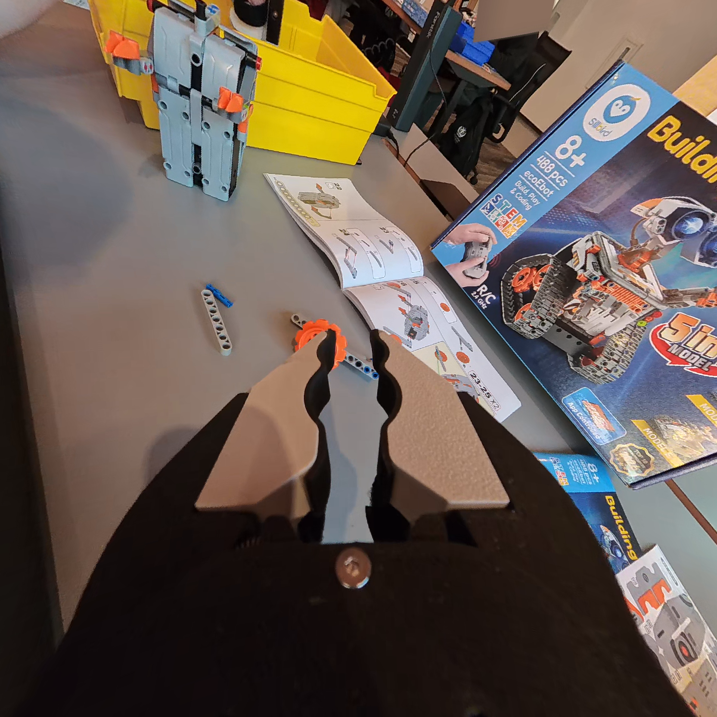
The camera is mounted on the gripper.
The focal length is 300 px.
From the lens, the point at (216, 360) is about 210mm away.
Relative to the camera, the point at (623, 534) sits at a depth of 273mm.
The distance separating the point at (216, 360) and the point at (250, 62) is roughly 232mm.
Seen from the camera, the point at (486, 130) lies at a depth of 2492mm.
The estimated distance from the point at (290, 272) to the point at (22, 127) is 240mm.
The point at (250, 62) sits 233mm from the camera.
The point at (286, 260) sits 290mm from the camera.
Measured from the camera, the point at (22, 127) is 247mm away.
